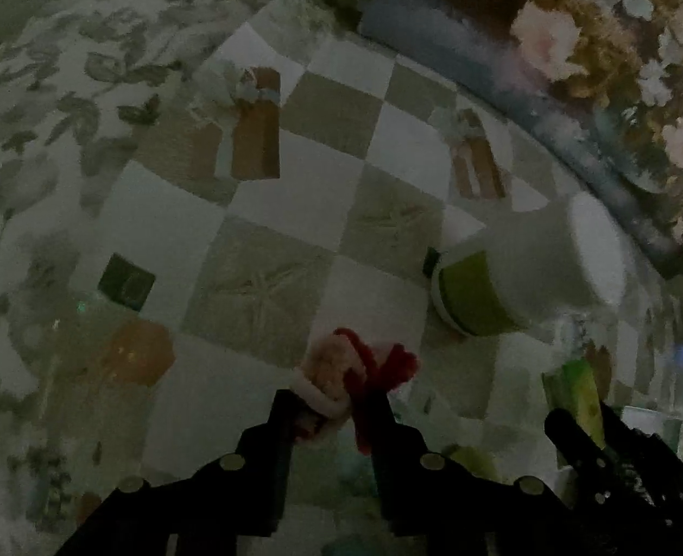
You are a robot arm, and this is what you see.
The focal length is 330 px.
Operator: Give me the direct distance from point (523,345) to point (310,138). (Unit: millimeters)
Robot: Straight line: 201 millimeters.
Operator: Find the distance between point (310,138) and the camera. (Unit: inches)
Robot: 7.7 inches, roughly.
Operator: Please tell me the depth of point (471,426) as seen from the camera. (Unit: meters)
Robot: I'd estimate 0.182 meters.
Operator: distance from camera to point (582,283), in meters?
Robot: About 0.103 meters from the camera.
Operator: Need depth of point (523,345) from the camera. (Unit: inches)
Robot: About 8.3 inches.
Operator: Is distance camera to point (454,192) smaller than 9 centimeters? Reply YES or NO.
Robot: NO
